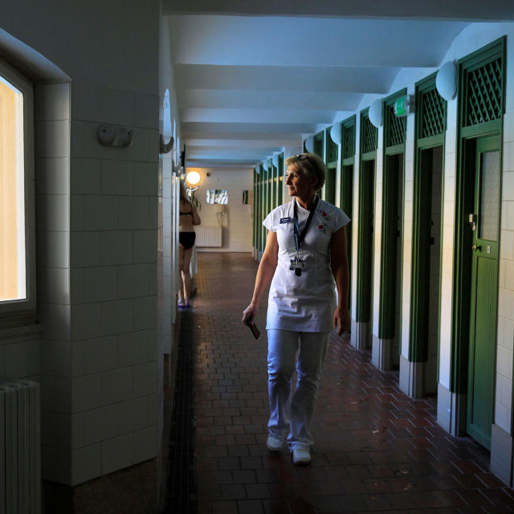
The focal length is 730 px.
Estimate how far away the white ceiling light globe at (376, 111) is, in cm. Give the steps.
Edge pixels: (377, 99), (377, 127)
True size ≈ 27.7 cm
Size in pixels = 127 - 99 = 28 px
Distance = focal length * true size / size in pixels = 730 * 27.7 / 28 = 722.2 cm
